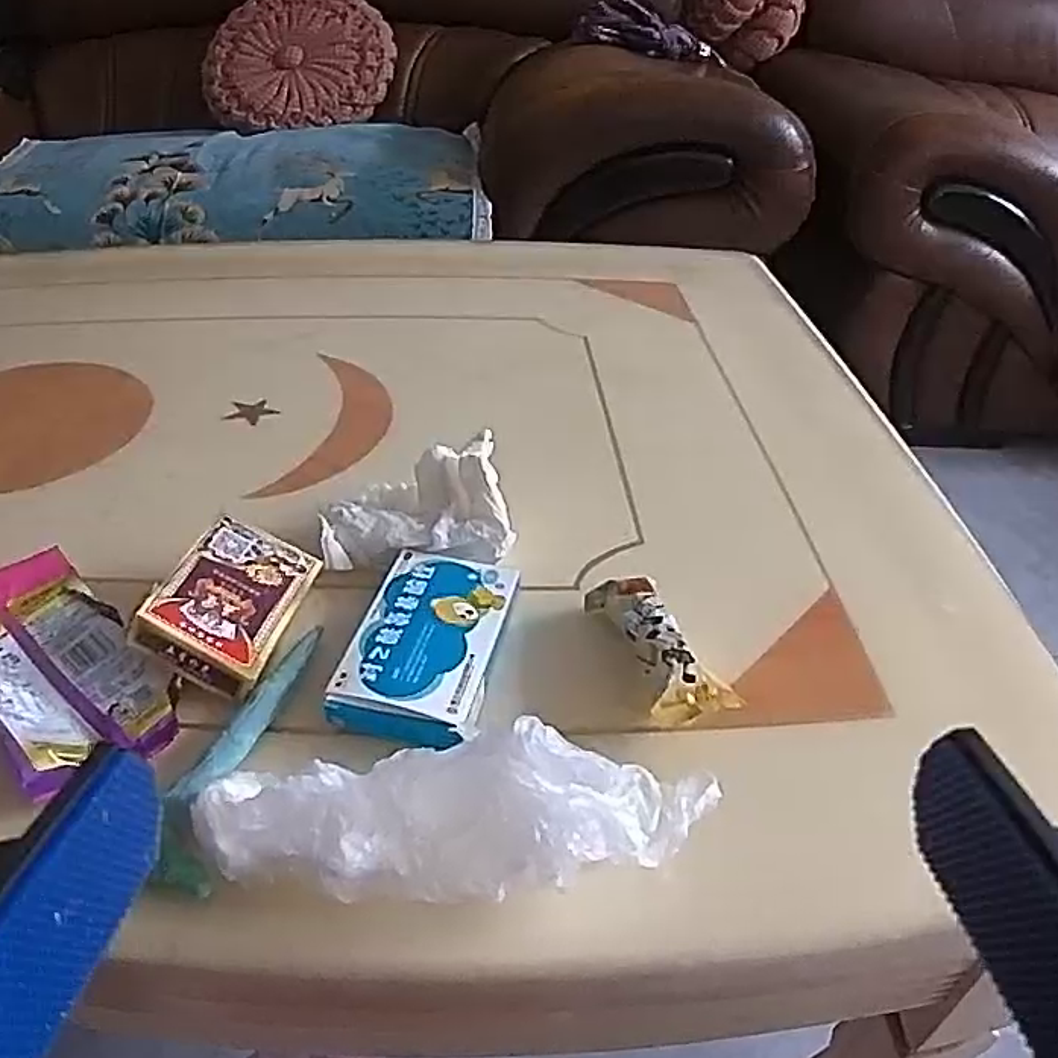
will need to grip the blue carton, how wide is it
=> 6.3 centimetres
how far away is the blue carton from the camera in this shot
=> 40.9 centimetres
